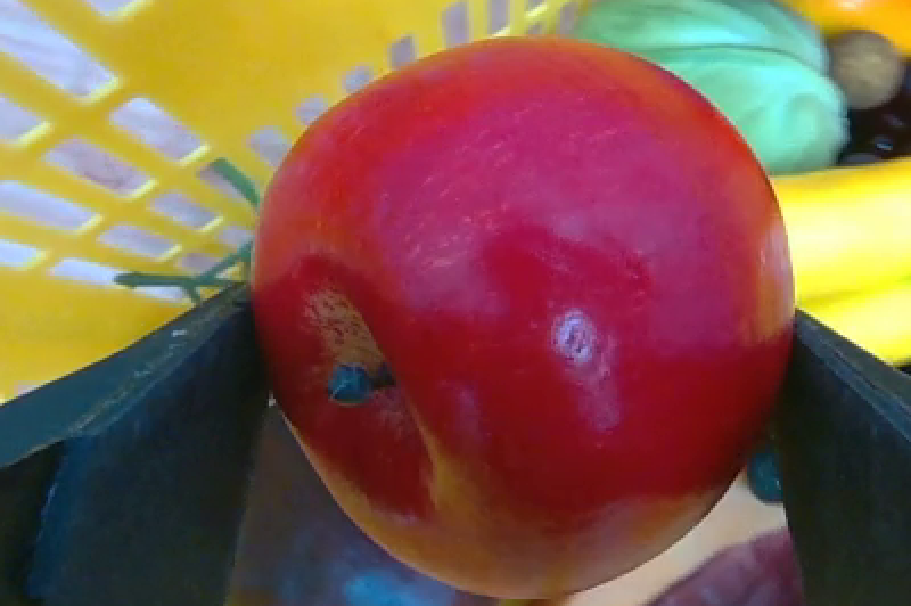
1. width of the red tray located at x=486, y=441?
The camera can't see the red tray from here.
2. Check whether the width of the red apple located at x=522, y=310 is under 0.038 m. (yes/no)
No
